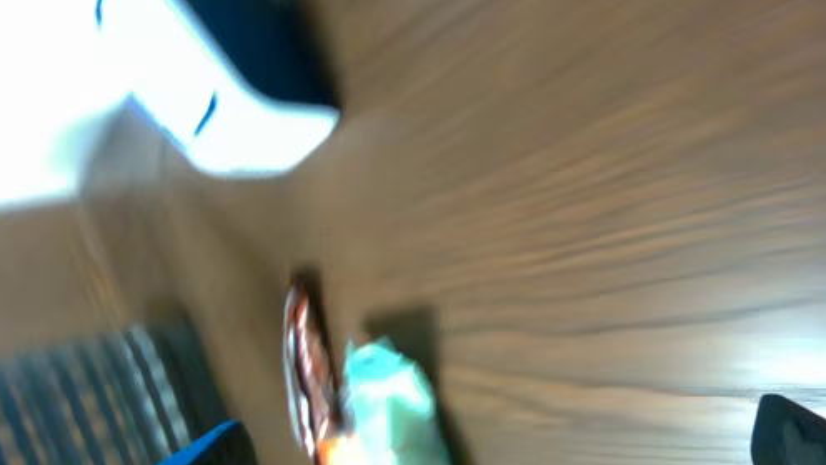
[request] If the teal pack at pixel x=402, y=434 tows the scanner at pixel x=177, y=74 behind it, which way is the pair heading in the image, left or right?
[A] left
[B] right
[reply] [B] right
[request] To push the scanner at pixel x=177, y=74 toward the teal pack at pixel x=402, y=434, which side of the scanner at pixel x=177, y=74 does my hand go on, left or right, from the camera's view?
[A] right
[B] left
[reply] [B] left
